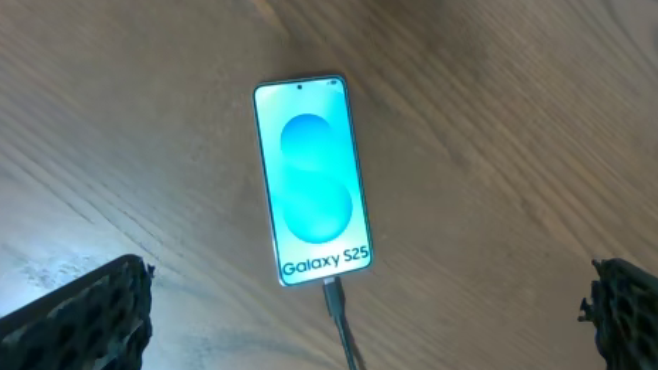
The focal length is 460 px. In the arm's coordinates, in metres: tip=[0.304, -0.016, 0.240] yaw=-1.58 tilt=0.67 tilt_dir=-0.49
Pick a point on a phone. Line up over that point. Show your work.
Phone: at (305, 129)
Where the gripper would land: (246, 210)
Gap right in the image ≈ 0.038 m
Gap up in the image ≈ 0.058 m
Image right, in the arm's axes = (cos(yaw), sin(yaw)) = (cos(-1.58), sin(-1.58)) = (-0.009, -1.000)
Image up, in the arm's axes = (-sin(yaw), cos(yaw)) = (1.000, -0.009)
Move = gap right × image right + gap up × image up = 0.038 × (-0.009, -1.000) + 0.058 × (1.000, -0.009) = (0.058, -0.039) m
Target = tip + move = (0.304, -0.016) + (0.058, -0.039) = (0.362, -0.055) m
Distance to move = √(0.058² + (-0.039)²) = 0.070 m
Lined up already (within 0.02 m)? 0.070 ≥ 0.02, so no
